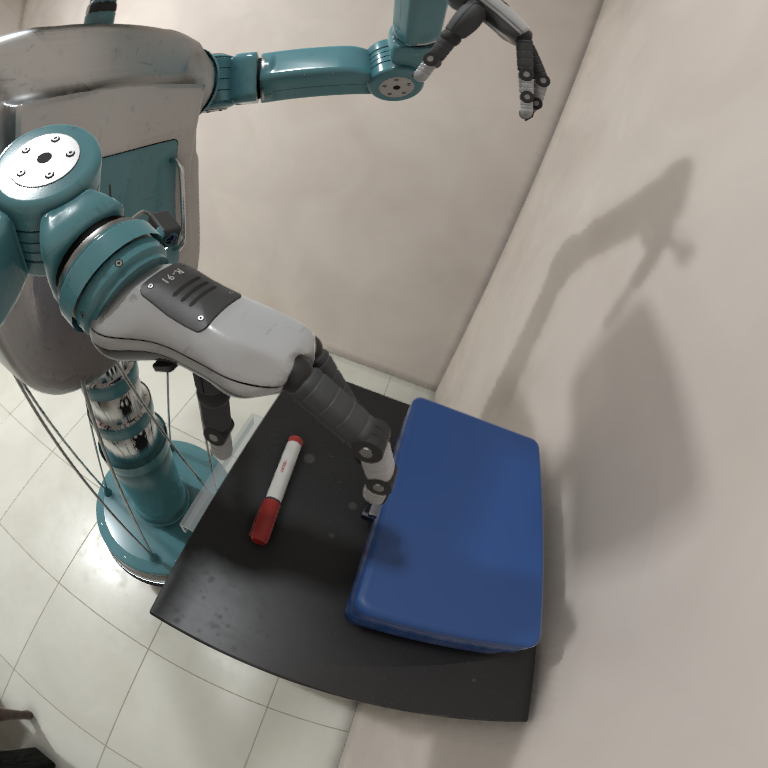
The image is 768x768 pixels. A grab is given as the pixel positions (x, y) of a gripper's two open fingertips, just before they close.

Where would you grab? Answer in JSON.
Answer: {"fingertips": [[261, 483], [295, 494]]}

